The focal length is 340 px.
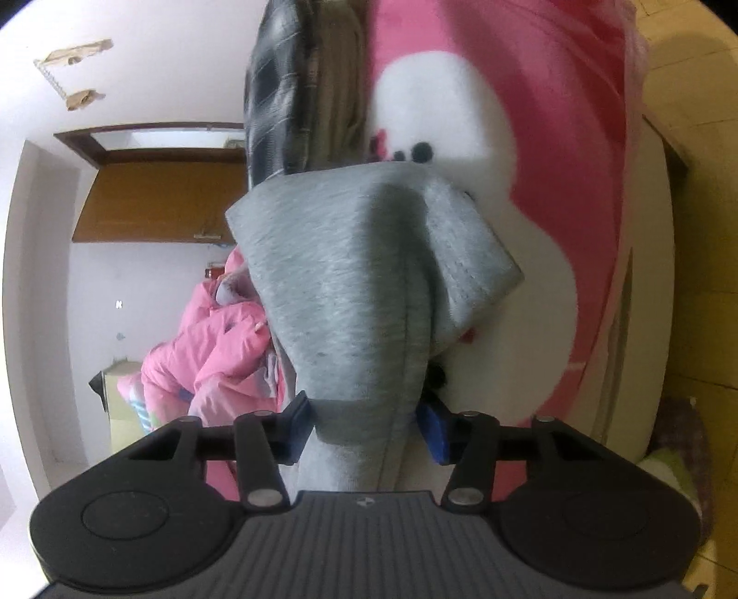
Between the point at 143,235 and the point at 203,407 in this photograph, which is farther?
the point at 143,235

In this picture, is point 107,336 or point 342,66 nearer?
point 342,66

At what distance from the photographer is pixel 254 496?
57mm

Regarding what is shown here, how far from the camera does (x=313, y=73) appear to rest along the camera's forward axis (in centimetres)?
16.7

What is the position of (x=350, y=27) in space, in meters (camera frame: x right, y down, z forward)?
(-0.011, -0.191, 0.168)

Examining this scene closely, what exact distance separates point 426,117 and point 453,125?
0.016m

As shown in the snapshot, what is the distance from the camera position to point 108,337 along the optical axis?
90.48 inches

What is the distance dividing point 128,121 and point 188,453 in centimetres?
232.4

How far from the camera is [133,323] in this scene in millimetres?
2387

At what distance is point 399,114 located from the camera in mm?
152

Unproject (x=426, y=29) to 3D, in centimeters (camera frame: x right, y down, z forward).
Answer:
(3.1, -14.8, 13.0)

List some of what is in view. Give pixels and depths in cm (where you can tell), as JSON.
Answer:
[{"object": "grey sweatpants", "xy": [360, 286], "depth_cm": 11.1}, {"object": "brown door", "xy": [162, 198], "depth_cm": 216.2}, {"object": "dark checked cloth", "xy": [286, 88], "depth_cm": 16.4}, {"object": "pink blanket", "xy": [531, 92]}, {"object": "hemmed cuff", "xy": [471, 249]}]

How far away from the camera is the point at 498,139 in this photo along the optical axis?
121 mm

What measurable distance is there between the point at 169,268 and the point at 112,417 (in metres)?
1.294

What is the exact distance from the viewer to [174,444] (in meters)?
0.078

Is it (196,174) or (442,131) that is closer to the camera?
(442,131)

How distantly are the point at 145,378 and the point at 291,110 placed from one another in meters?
1.064

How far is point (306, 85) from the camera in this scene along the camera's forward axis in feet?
0.548
